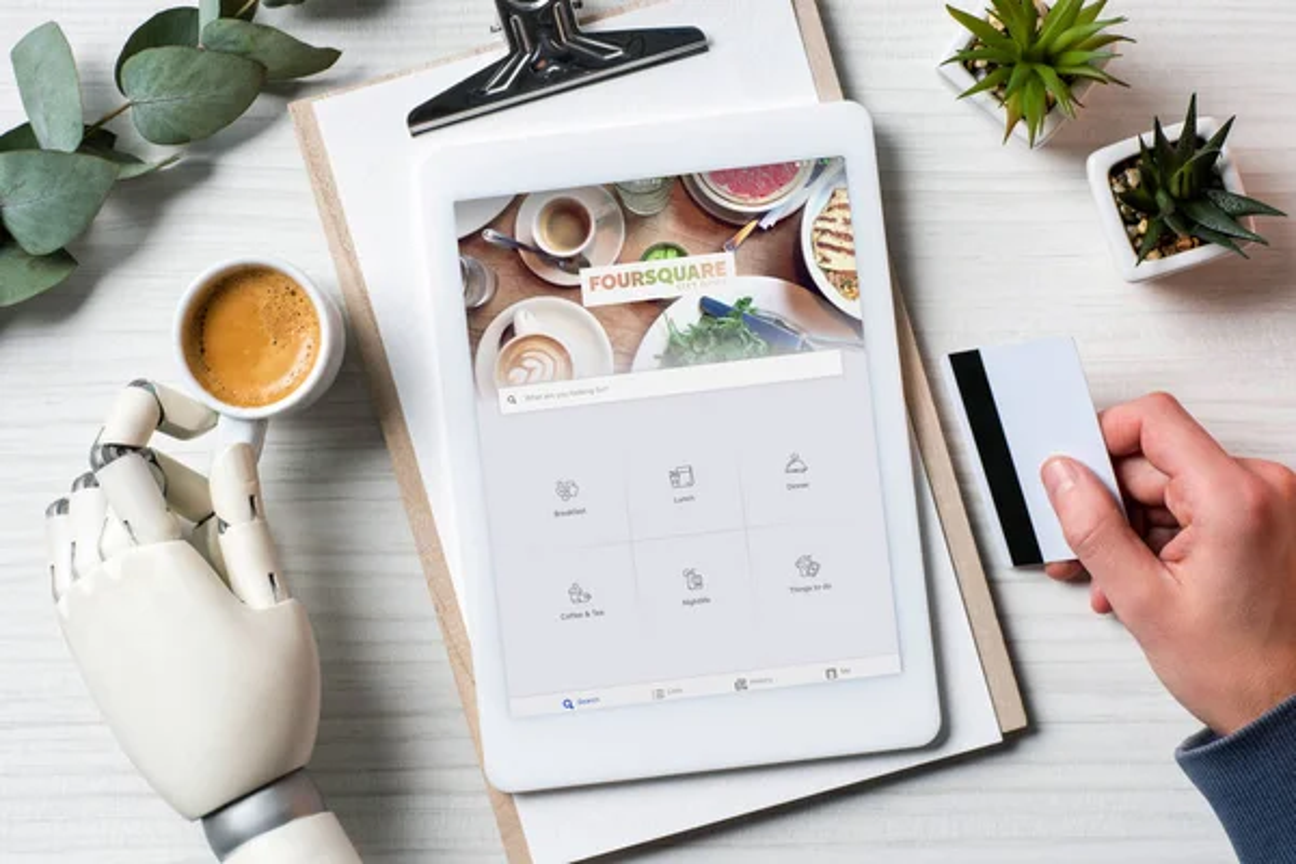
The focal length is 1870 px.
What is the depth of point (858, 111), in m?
0.714
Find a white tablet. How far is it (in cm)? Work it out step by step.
Position in the image: (677, 448)
Edges: (638, 130), (716, 765)
Size in the image = √((716 − 638)² + (765 − 130)²) = 640 px
Real size ≈ 24.2 cm
Depth = focal length × real size / size in the image = 1870 × 24.2 / 640 = 70.7 cm
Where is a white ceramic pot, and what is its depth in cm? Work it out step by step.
Position in the image: (1117, 225)
Edges: (1122, 275), (1202, 117)
Size in the image = √((1202 − 1122)² + (275 − 117)²) = 177 px
Real size ≈ 6.6 cm
Depth = focal length × real size / size in the image = 1870 × 6.6 / 177 = 69.7 cm
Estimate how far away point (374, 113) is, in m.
0.719
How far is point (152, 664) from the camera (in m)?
0.639
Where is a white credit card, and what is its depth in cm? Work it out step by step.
Position in the image: (1029, 435)
Edges: (1016, 346), (1044, 562)
Size in the image = √((1044 − 1016)² + (562 − 346)²) = 218 px
Real size ≈ 8.2 cm
Depth = focal length × real size / size in the image = 1870 × 8.2 / 218 = 70.3 cm
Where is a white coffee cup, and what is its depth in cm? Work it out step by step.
Position in the image: (294, 400)
Edges: (258, 258), (260, 450)
Size in the image = √((260 − 258)² + (450 − 258)²) = 192 px
Real size ≈ 7.0 cm
Depth = focal length × real size / size in the image = 1870 × 7.0 / 192 = 68.2 cm
